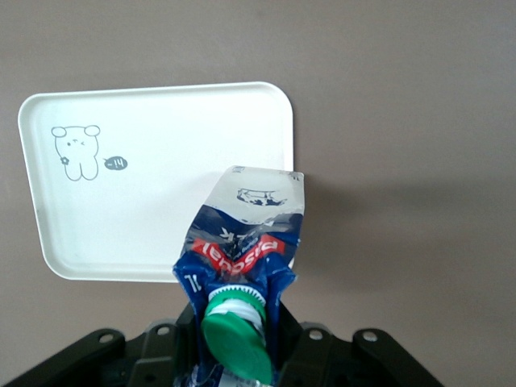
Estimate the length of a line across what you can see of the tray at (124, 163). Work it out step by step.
True size ≈ 23.0 cm
Edges: (153, 88), (164, 281)
Apparent size = √((164 − 153)² + (281 − 88)²) = 193 px
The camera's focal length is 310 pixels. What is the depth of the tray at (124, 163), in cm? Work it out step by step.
Depth = focal length × true size / apparent size = 310 × 23.0 / 193 = 36.9 cm
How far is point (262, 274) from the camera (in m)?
0.123
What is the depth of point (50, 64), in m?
0.352
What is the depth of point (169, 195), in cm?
36.7
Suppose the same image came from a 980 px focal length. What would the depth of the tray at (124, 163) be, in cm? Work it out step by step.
Depth = focal length × true size / apparent size = 980 × 23.0 / 193 = 116.8 cm
